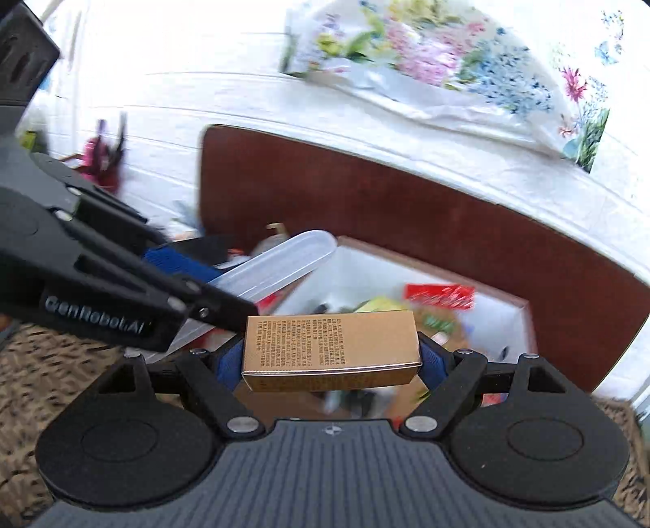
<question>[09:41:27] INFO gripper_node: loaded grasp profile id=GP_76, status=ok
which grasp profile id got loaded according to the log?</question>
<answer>the loaded grasp profile id was GP_76.</answer>
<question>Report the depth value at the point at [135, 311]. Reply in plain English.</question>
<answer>Judging by eye, the point at [135, 311] is 72 millimetres from the camera.</answer>
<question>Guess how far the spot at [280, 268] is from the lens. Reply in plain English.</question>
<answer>The distance from the camera to the spot at [280, 268] comes out to 169 millimetres.</answer>
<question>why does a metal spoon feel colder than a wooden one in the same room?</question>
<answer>metal conducts heat away from your hand faster than wood does, so it feels colder even at the same temperature.</answer>
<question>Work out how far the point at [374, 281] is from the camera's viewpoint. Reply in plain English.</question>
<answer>The point at [374, 281] has a depth from the camera of 457 millimetres.</answer>
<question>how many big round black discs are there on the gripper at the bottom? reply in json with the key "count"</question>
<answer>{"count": 2}</answer>
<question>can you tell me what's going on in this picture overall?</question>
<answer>a black gripper is holding a small brown cardboard box with printed text on it. behind it there's an open white box with a few packets and other bits inside. further back are a dark reddish-brown panel and some flowery material against a white wall.</answer>
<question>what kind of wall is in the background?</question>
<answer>it's a white painted wall that looks like brick.</answer>
